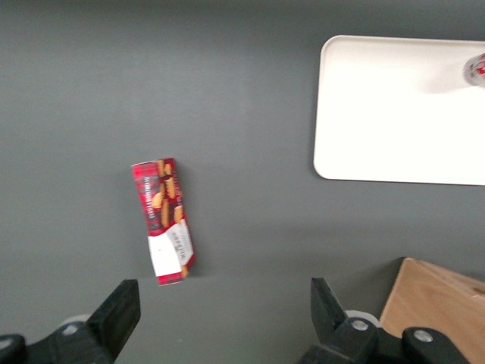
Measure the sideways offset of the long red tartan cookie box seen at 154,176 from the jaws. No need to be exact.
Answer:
14 cm to the left
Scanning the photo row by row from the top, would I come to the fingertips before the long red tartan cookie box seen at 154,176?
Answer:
no
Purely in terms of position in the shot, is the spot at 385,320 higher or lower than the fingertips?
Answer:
lower
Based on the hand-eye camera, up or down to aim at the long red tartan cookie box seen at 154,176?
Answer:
up
